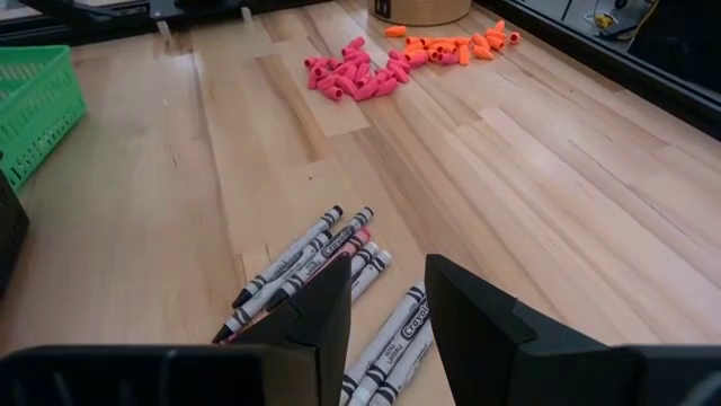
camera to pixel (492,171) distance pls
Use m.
0.279 metres.

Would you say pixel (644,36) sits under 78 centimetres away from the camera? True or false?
False.

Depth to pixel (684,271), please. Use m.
0.215 metres.

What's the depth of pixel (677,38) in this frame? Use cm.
166.3 centimetres.

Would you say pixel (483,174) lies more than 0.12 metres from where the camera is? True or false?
True.

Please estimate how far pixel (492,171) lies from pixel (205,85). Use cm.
29.8 centimetres.

